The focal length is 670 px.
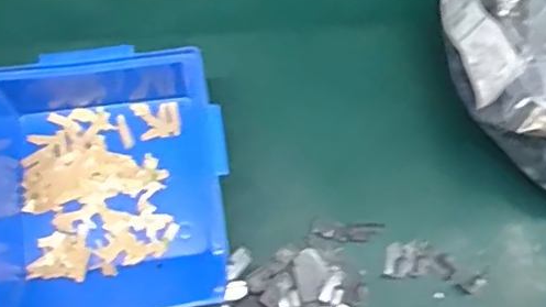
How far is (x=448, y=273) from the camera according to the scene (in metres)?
0.40

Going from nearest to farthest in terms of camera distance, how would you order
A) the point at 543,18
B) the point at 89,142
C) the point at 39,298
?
1. the point at 543,18
2. the point at 39,298
3. the point at 89,142

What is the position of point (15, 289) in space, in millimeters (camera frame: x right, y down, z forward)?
(-143, 76, 369)

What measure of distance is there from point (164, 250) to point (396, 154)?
0.520ft

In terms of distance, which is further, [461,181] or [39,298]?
[461,181]

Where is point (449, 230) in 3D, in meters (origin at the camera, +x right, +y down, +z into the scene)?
(0.109, 0.048, 0.420)

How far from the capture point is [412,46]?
44.1 cm

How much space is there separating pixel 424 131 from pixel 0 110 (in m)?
0.26

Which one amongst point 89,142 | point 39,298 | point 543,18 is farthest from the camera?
point 89,142

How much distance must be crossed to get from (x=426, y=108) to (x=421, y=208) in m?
0.07

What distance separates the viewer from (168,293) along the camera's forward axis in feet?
1.21

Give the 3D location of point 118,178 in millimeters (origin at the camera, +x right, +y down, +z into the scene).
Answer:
(-92, 15, 396)

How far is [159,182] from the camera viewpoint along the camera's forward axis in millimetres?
400

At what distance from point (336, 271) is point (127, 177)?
0.14 meters

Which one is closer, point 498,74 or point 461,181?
point 498,74

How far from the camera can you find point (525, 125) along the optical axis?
13.59 inches

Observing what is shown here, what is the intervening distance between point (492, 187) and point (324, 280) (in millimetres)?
125

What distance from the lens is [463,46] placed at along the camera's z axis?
36.3 cm

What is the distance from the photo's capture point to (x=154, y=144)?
404 mm

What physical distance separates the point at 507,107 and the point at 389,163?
102 millimetres

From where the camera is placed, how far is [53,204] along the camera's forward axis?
15.33 inches

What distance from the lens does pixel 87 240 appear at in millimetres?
387

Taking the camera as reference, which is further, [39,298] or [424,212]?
[424,212]
